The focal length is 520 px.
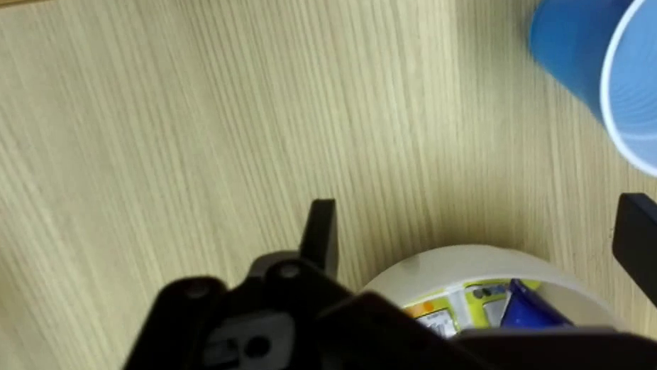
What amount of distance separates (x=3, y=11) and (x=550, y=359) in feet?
1.004

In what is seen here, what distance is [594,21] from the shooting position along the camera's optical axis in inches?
8.52

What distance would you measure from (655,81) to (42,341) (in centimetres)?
40.6

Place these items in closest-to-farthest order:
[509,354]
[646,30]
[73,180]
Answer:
[509,354]
[646,30]
[73,180]

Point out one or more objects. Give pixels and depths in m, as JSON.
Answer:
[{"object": "bowl", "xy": [467, 264], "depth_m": 0.288}, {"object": "blue cup", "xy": [572, 40], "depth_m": 0.236}]

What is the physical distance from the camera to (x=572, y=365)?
8.6 cm

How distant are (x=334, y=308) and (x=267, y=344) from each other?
0.096 ft

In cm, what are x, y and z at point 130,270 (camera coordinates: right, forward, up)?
(-12.4, 34.5, -5.3)

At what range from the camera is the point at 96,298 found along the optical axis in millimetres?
350

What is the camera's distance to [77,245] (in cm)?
33.6

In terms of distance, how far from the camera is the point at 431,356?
0.082 metres

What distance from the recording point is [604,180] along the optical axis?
344mm

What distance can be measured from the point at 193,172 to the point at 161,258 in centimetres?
6.2

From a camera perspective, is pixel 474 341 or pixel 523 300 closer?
pixel 474 341

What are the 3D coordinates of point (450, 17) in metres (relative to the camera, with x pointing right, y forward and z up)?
(0.071, 0.295, 0.098)

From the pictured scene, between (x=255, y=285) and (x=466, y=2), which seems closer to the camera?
(x=255, y=285)

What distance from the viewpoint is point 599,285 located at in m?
0.373

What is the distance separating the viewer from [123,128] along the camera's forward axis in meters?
0.311
